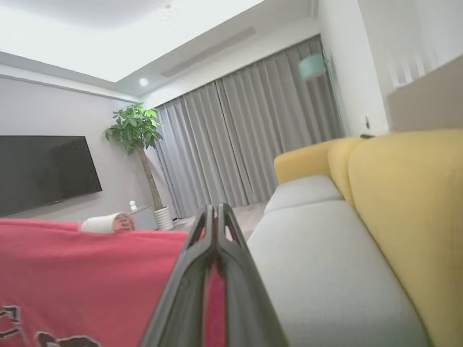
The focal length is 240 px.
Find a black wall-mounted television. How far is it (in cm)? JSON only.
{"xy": [34, 171], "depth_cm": 221.7}
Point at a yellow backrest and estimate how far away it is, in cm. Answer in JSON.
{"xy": [437, 179], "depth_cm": 42.1}
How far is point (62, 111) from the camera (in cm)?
269.9
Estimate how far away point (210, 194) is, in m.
3.971
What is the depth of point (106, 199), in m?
2.935
